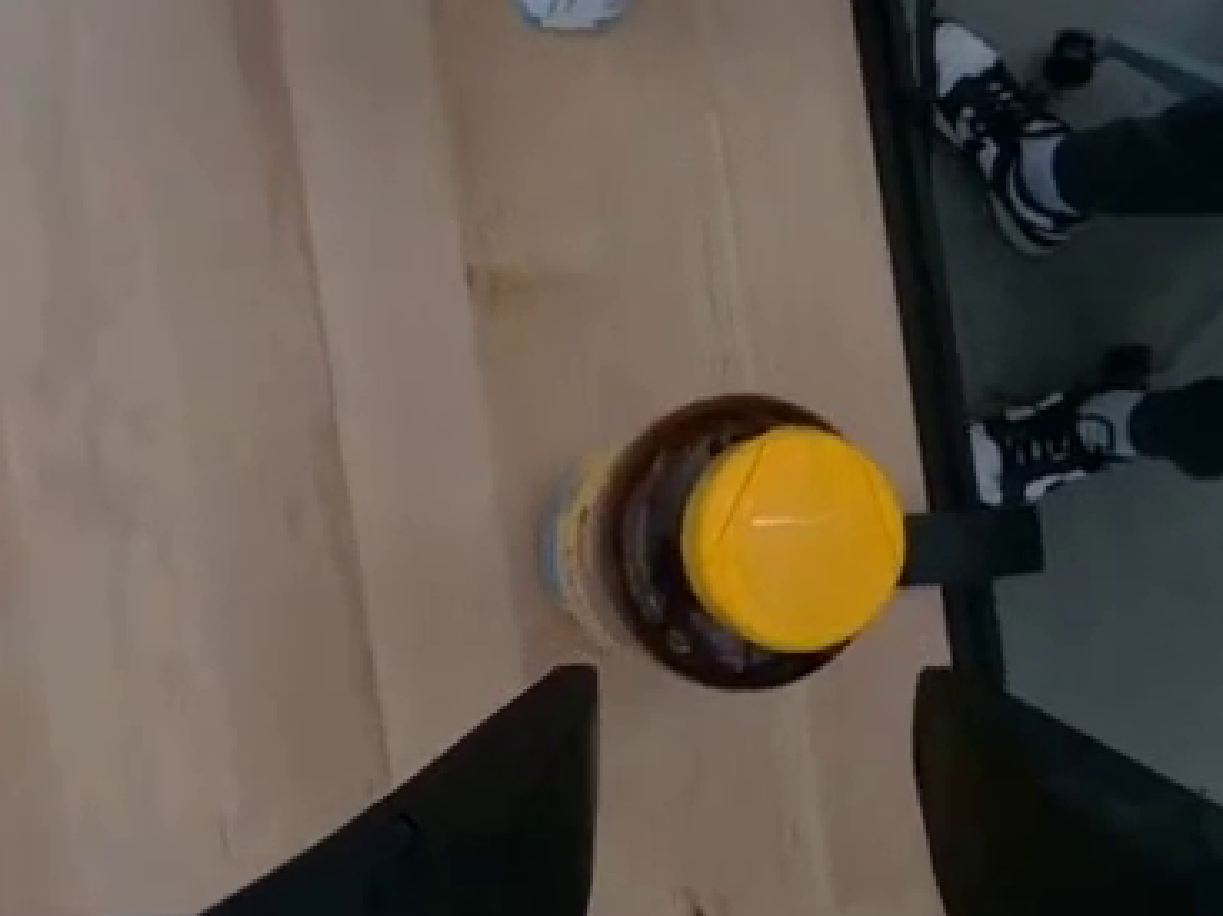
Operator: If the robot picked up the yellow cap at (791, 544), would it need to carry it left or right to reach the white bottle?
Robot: left
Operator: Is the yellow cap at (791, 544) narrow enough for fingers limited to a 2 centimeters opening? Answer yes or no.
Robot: No.
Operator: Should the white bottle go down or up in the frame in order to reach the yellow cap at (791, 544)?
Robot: down
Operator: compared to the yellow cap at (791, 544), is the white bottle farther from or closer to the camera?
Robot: farther
